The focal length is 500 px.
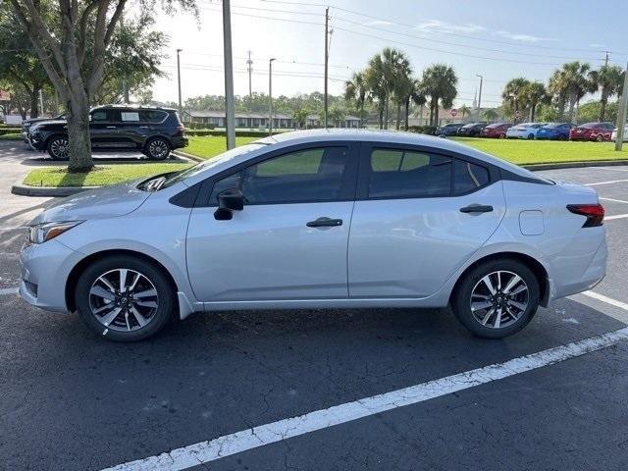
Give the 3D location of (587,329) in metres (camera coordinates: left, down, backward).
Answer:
(-2.27, 0.78, -4.17)

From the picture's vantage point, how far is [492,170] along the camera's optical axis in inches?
152

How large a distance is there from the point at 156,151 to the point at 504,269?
49.0 feet

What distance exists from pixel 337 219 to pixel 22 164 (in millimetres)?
14729

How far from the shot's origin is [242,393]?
313 centimetres

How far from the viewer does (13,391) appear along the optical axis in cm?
311

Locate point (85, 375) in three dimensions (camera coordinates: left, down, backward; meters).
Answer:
(1.50, 0.92, -3.30)

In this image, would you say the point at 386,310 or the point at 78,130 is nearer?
the point at 386,310

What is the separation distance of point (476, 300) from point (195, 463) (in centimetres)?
241

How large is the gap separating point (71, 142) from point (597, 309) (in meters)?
11.8

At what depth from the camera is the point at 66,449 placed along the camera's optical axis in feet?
8.45

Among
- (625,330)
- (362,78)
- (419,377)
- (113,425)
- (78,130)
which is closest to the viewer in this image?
(113,425)

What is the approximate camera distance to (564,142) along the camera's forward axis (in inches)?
1156

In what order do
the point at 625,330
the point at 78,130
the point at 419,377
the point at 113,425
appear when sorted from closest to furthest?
the point at 113,425 < the point at 419,377 < the point at 625,330 < the point at 78,130

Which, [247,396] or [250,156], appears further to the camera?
[250,156]

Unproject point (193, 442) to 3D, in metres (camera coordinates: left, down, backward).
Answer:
(0.64, 1.10, -2.67)

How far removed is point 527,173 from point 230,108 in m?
8.90

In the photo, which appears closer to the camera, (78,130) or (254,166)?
(254,166)

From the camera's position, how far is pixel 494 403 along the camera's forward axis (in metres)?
3.08

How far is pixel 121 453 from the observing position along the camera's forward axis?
256 cm

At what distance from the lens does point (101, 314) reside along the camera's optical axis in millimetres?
3732

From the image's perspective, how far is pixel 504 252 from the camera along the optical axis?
3.82 meters

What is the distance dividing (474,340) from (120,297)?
2732 millimetres
